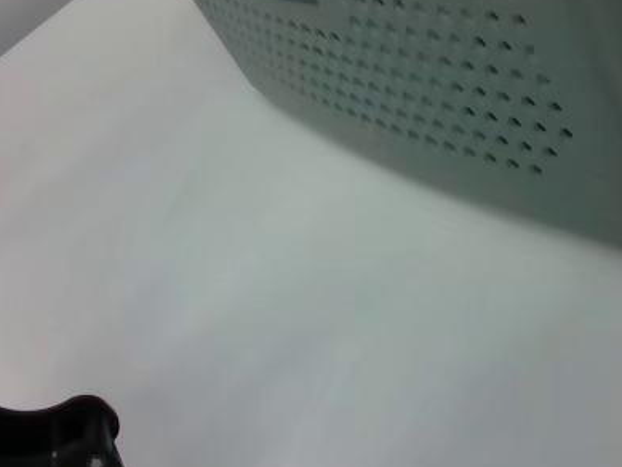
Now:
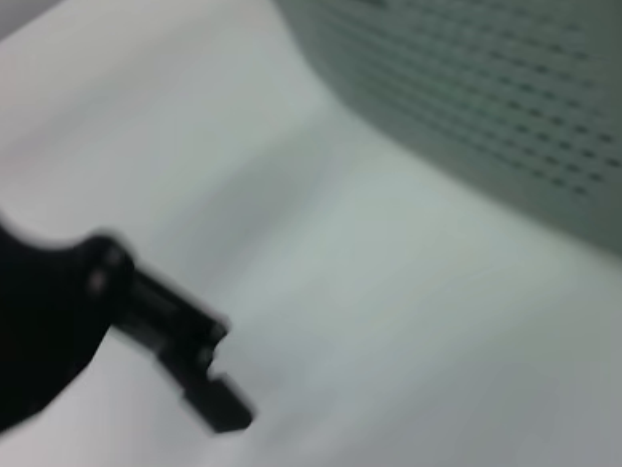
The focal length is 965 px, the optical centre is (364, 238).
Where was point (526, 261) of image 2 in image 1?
[488, 253]
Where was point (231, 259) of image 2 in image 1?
[183, 286]
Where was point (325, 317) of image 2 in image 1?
[284, 334]
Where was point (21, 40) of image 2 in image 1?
out of view
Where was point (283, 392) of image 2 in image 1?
[245, 417]
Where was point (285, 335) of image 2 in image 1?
[244, 357]
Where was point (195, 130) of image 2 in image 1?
[140, 160]
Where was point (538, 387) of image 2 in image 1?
[511, 382]
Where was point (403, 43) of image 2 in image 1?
[338, 38]
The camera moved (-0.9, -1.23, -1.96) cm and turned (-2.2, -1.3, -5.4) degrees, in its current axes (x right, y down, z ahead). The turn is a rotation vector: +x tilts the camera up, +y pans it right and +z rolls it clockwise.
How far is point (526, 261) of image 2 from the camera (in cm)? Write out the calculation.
Match in image 1: (488, 253)
Lens distortion: small
Without the rotation = (488, 253) rotated by (2.2, 1.3, 5.4) degrees = (510, 229)
Shift in y = 229 - 261 = -32 px
Pixels from centre = 229 - 238 = -9 px
Depth = (focal length * move down - pixels from centre * move ahead) / shift = (965 * (-1.23) - (-9) * (-1.96)) / (-32) = (-1186.95 - 17.64) / (-32) = -1204.59 / (-32) = 37.6 cm
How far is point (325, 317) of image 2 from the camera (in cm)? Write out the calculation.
Match in image 1: (284, 334)
Lens distortion: small
Without the rotation = (284, 334) rotated by (2.2, 1.3, 5.4) degrees = (299, 290)
Shift in y = 290 - 317 = -27 px
Pixels from centre = 290 - 238 = 52 px
Depth = (focal length * move down - pixels from centre * move ahead) / shift = (965 * (-1.23) - 52 * (-1.96)) / (-27) = (-1186.95 - (-101.92)) / (-27) = -1085.03 / (-27) = 40.2 cm
